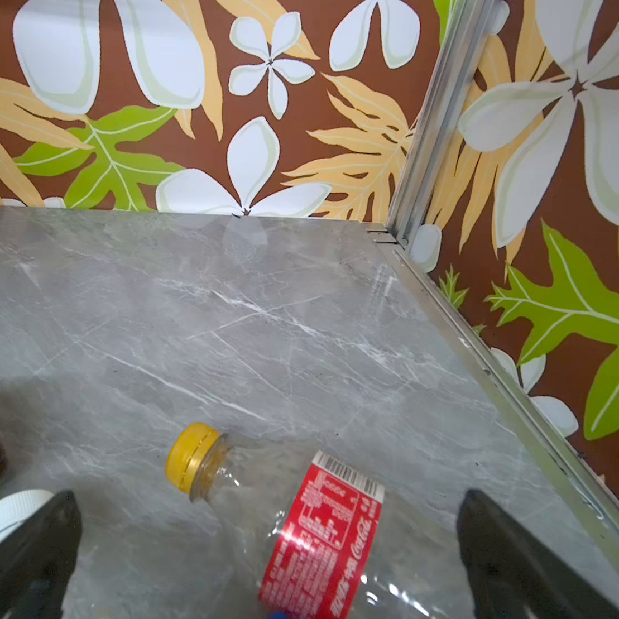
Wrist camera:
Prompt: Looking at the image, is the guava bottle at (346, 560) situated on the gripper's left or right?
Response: right

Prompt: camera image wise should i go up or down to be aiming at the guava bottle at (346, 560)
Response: down

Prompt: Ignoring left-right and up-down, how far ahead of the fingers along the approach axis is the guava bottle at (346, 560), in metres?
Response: 0.02 metres

